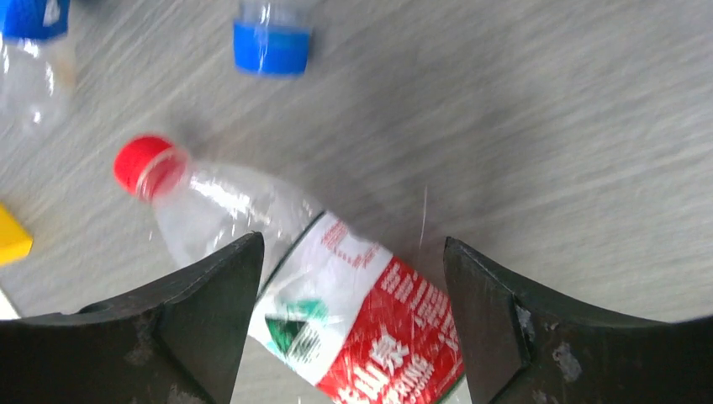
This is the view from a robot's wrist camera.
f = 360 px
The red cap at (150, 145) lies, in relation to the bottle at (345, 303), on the left side of it in the image.
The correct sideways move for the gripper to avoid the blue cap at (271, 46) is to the right.
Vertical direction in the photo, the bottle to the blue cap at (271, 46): up.
